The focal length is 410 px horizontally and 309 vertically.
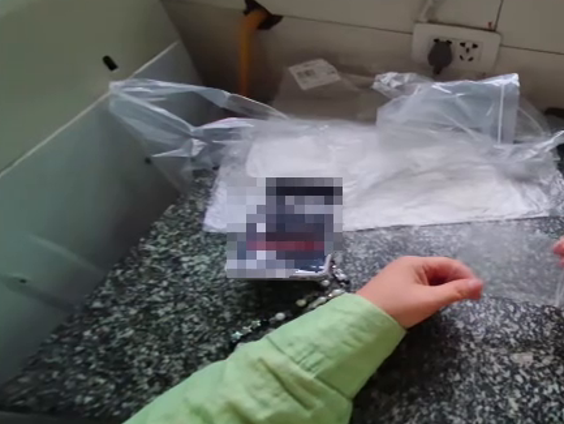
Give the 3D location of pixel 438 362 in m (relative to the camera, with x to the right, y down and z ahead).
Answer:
(0.116, 0.162, 0.307)

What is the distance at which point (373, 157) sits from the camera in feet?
1.602

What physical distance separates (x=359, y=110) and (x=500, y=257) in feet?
1.161

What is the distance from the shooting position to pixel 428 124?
0.474 meters

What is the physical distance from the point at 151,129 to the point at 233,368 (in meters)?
0.352

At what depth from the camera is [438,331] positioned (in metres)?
0.326

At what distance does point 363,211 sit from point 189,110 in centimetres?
28.8

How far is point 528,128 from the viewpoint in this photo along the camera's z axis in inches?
18.95

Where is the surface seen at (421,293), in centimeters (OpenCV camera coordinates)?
(9.3, 7.8, 28.0)

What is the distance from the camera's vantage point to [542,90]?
525 millimetres

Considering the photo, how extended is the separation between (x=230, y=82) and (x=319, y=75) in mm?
136

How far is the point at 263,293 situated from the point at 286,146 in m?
0.239

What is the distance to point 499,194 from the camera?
0.424 meters

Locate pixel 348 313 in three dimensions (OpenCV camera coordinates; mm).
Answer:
(42, 91, 283)

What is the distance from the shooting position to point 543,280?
0.336 m

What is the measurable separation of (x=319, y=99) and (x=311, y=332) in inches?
18.01

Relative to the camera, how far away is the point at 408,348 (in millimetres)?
322

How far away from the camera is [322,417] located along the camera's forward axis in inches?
10.50
